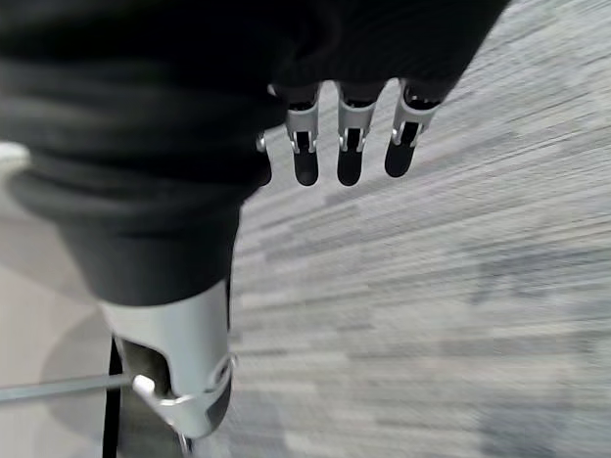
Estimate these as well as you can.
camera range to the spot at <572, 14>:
52.7 cm
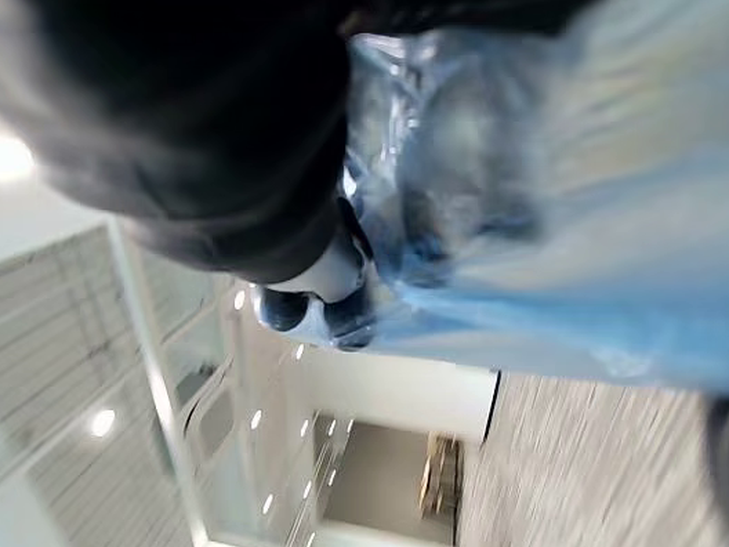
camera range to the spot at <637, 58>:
12.8 cm
